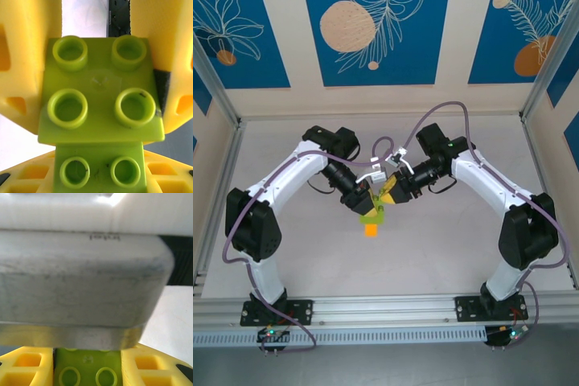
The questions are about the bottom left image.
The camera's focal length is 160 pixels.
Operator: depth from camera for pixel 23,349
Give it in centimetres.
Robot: 7.1 centimetres
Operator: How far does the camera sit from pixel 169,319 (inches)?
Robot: 12.2 inches
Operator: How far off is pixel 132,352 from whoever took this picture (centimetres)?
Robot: 7.3 centimetres
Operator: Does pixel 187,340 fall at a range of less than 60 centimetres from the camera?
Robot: Yes
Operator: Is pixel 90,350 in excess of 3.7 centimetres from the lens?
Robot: Yes
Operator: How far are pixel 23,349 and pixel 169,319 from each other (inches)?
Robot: 11.6 inches
